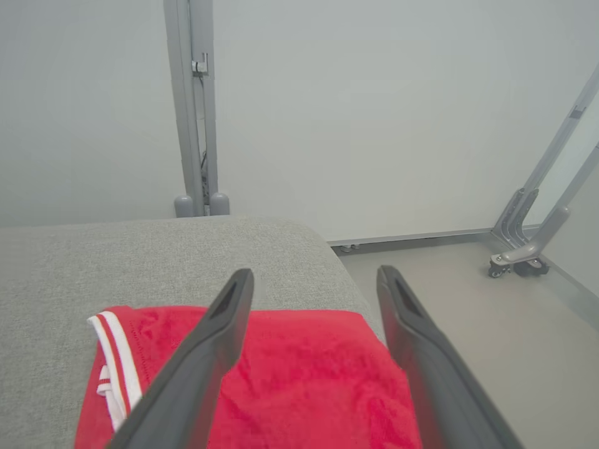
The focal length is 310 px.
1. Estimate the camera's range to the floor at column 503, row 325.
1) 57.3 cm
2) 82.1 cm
2
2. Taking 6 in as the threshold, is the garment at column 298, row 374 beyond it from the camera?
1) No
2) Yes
2
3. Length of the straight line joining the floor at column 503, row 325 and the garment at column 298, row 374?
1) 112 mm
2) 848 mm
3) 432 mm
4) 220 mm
2
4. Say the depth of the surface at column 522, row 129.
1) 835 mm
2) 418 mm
1
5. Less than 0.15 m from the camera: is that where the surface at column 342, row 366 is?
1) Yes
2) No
2
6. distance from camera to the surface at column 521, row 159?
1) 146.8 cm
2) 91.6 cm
2
